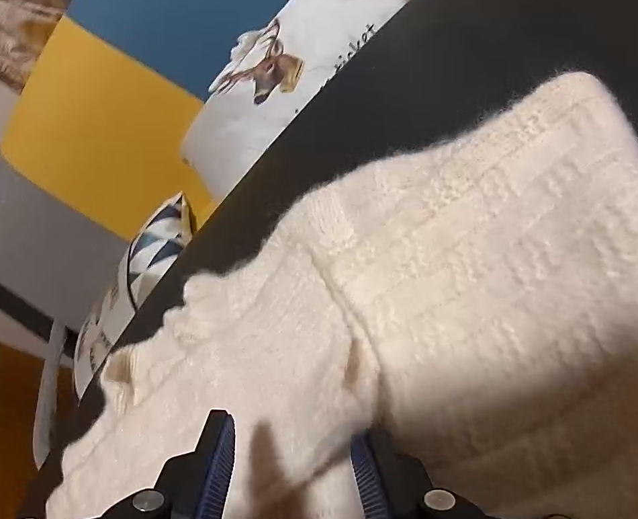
closest to cam between the cream knitted sweater seen at (531, 270) and the deer-print cushion seen at (295, 68)?
Answer: cream knitted sweater
ok so the surface at (527, 388) and the surface at (208, 169), which one is further away from the camera in this shot
Answer: surface at (208, 169)
I need to know which is nearer the camera, the surface at (457, 303) or the surface at (322, 71).
Answer: surface at (457, 303)
For this image, determine the depth of the surface at (354, 249). Report lengths in cm. Number only.
Answer: 16.6
Please tell me the depth of the surface at (180, 11) as seen from the camera. Report lengths in cm. Number only.
Answer: 68.7
For the log: distance between the surface at (607, 492) and the deer-print cushion seen at (295, 68) in cm? Number only.
Answer: 62.9
Let me know the depth of the surface at (607, 492). Report lengths in cm. Number only.
Answer: 6.3
